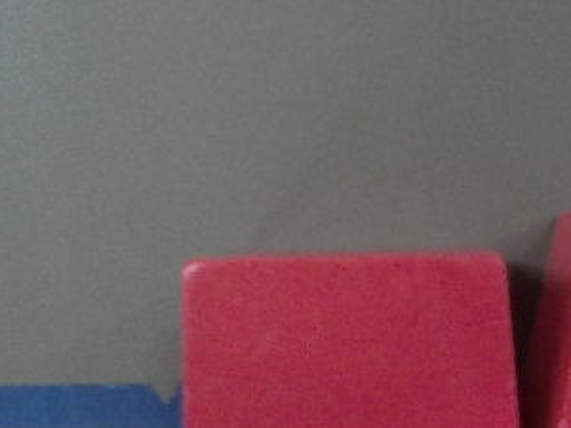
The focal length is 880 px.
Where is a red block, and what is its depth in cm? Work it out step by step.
Position in the image: (349, 381)
Edges: (184, 399), (513, 395)
Apparent size = √((513 - 184)² + (399 - 395)²) = 329 px
True size ≈ 5.3 cm
Distance = focal length × true size / apparent size = 880 × 5.3 / 329 = 14.2 cm
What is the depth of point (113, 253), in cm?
19.5
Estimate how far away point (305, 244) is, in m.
0.189
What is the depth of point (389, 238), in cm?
18.6
